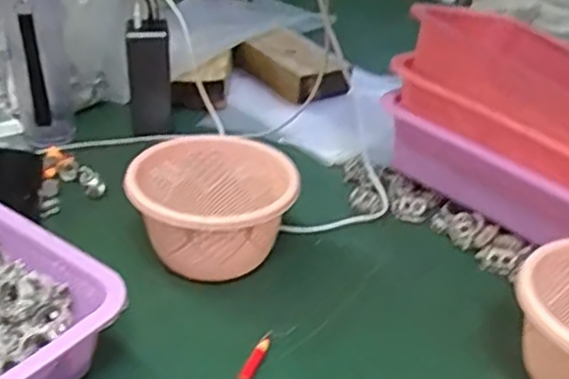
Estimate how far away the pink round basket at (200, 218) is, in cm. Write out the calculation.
Edges: (122, 186), (300, 186)
Real size ≈ 16.6 cm
Apparent size = 300 - 122 = 178 px
Focal length ≈ 690 px
Distance from the camera = focal length × real size / apparent size = 690 × 16.6 / 178 = 64.3 cm
